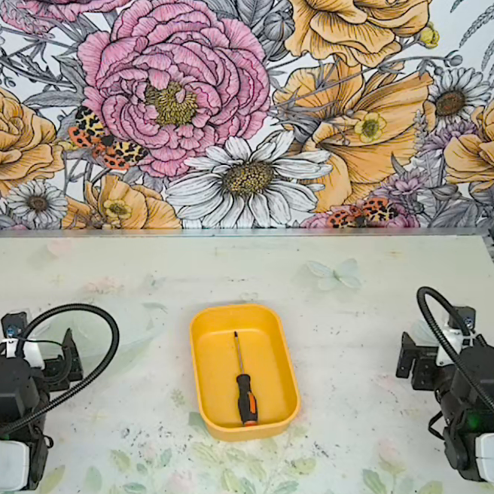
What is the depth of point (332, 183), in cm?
118.6
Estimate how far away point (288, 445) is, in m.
0.934
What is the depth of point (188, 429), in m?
0.951
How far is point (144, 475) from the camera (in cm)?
90.2
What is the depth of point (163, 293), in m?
1.143
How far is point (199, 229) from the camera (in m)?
1.284
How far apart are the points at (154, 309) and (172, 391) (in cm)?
18.7
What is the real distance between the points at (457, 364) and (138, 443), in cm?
50.2
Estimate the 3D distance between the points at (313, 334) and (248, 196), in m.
0.332
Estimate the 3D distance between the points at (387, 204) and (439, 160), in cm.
13.9
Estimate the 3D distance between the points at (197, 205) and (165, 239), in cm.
10.3
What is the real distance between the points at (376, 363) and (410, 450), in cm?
17.2
